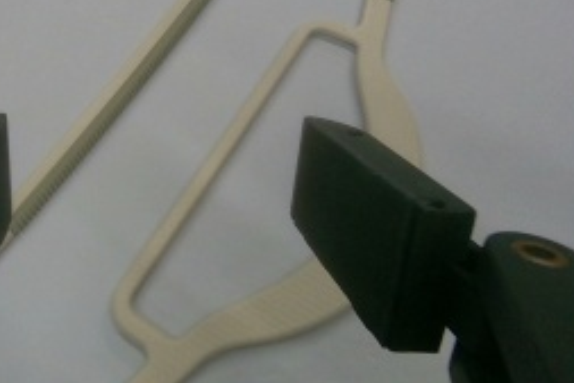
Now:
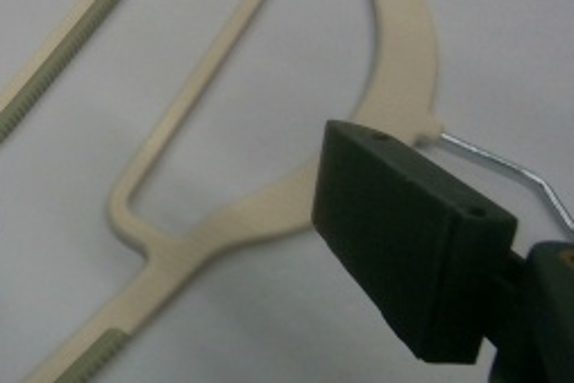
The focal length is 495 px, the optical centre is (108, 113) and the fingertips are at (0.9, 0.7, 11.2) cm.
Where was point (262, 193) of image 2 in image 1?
[255, 298]
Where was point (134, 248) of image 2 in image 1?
[136, 346]
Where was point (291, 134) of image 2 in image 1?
[283, 240]
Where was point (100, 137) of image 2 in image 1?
[108, 235]
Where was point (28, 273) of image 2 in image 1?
[36, 365]
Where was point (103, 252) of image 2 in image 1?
[106, 350]
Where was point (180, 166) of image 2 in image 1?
[178, 271]
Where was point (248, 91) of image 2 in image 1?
[245, 196]
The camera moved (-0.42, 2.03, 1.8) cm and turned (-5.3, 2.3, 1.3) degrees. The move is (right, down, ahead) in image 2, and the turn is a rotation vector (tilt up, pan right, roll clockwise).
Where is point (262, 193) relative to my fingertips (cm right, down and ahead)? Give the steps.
Same point in image 1: (255, 298)
Lens distortion: small
With the camera's turn undone = (255, 298) rotated by (5.3, -2.3, -1.3) degrees = (233, 243)
Shift in y = 243 − 193 = 50 px
Pixels from centre = 243 − 113 = 130 px
Depth = (focal length × move down − pixels from centre × move ahead) / shift = (495 × 2.03 − 130 × 1.8) / 50 = (1004.85 − 234) / 50 = 770.85 / 50 = 15.4 cm
Right of the camera = (x − centre x) × depth / focal length = (262 − 108) × 15.4 / 495 = 4.8 cm
Down from the camera = (y − centre y) × depth / focal length = (193 − 113) × 15.4 / 495 = 2.5 cm
Offset = (right, down, depth) − fingertips = (4.8, 2.5, 15.4) − (0.9, 0.7, 11.2) = (3.9, 1.8, 4.2) cm
If I closed now, would that point be between the fingertips? no
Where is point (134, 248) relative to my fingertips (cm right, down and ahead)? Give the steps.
Same point in image 1: (136, 346)
Lens distortion: small
With the camera's turn undone = (136, 346) rotated by (5.3, -2.3, -1.3) degrees = (120, 291)
Shift in y = 291 − 248 = 43 px
Pixels from centre = 291 − 113 = 178 px
Depth = (focal length × move down − pixels from centre × move ahead) / shift = (495 × 2.03 − 178 × 1.8) / 43 = (1004.85 − 320.4) / 43 = 684.45 / 43 = 15.9 cm
Right of the camera = (x − centre x) × depth / focal length = (134 − 108) × 15.9 / 495 = 0.8 cm
Down from the camera = (y − centre y) × depth / focal length = (248 − 113) × 15.9 / 495 = 4.3 cm
Offset = (right, down, depth) − fingertips = (0.8, 4.3, 15.9) − (0.9, 0.7, 11.2) = (-0.1, 3.6, 4.7) cm
If I closed now, would that point be between the fingertips? no
